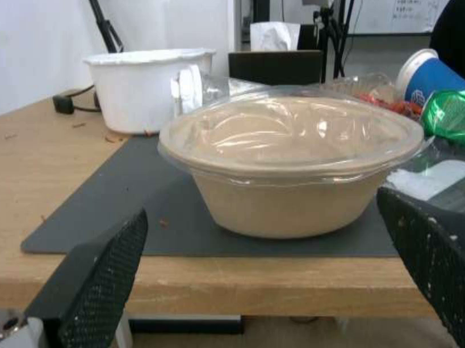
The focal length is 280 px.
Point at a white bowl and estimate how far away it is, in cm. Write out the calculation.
Position in the image: (294, 141)
Edges: (290, 96), (290, 237)
Size in the image = 237 − 96 = 141 px
True size ≈ 12.4 cm
Distance = focal length × true size ÷ size in the image = 280 × 12.4 ÷ 141 = 24.6 cm
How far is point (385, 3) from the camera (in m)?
2.273
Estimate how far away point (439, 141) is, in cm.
36.0
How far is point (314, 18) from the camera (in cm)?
210.2
